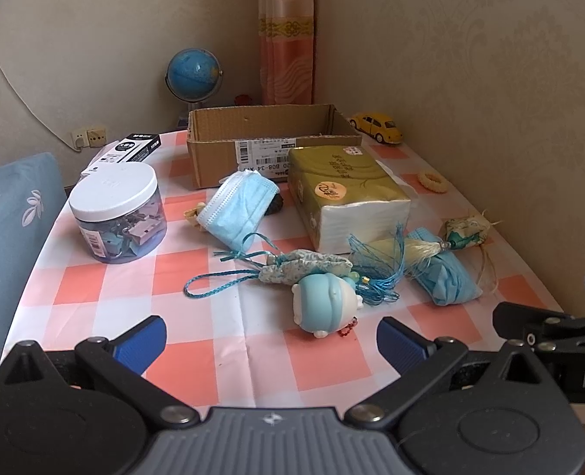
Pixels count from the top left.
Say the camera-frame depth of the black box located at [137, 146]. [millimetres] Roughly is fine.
approx. 485 millimeters
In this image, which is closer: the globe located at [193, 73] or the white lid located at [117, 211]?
the white lid
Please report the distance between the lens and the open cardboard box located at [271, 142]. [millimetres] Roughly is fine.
approx. 386 millimeters
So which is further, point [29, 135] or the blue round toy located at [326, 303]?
point [29, 135]
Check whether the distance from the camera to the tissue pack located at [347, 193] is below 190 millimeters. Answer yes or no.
no
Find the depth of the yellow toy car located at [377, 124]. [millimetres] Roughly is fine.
approx. 554 millimeters
